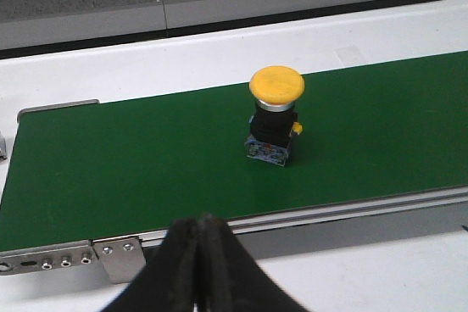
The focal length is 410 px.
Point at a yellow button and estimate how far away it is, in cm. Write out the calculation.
Pixel: (276, 85)
Endpoints: (249, 85), (303, 85)
Apparent span = 303 - 249 = 54 px
Real span: about 3.8 cm
Distance from the camera = focal length * real span / apparent span = 410 * 3.8 / 54 = 28.9 cm
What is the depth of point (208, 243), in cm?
9.6
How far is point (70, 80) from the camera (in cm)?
53.5
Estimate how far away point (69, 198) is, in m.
0.331
